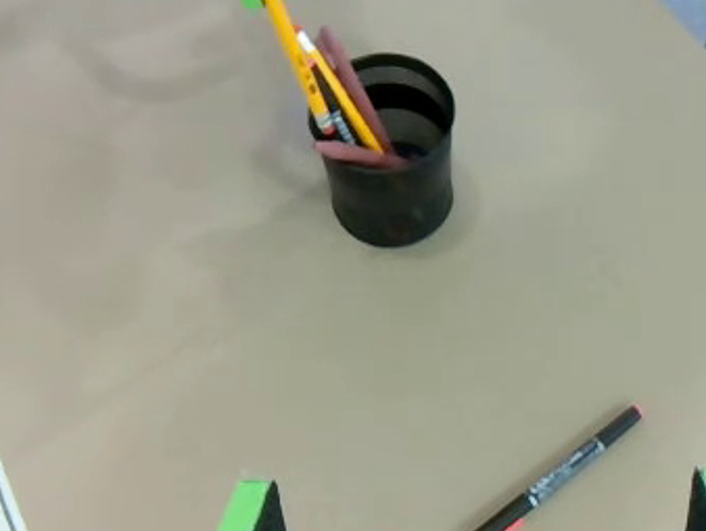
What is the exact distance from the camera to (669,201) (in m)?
0.486

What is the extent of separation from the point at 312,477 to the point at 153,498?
10.2 cm

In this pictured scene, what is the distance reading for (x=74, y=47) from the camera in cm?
60.4

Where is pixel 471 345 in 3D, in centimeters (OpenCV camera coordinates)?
(7.2, 5.0, 46.2)

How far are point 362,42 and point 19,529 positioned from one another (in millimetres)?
485

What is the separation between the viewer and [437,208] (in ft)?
1.550

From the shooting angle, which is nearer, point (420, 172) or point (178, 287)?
point (420, 172)

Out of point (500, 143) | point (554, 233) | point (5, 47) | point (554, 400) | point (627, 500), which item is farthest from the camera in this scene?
point (5, 47)

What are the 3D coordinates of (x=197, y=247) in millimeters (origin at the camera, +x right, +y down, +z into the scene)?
(-107, -12, 511)

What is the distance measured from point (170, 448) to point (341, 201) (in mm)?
188

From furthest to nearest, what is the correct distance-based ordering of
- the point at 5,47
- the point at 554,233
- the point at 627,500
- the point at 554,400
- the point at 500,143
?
the point at 5,47, the point at 500,143, the point at 554,233, the point at 554,400, the point at 627,500

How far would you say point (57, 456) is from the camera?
0.463m

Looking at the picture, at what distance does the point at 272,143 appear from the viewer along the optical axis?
1.768ft

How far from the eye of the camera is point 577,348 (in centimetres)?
45.3

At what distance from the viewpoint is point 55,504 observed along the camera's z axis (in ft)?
1.477

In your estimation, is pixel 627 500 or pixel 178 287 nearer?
pixel 627 500

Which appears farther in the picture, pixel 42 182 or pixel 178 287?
pixel 42 182

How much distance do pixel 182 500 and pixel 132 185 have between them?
0.750 ft

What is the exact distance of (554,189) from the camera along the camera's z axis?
0.499 m

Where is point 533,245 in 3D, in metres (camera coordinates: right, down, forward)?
(0.117, -0.013, 0.484)

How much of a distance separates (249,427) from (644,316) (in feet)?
0.846

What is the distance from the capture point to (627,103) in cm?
52.0

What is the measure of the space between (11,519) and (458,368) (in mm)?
411
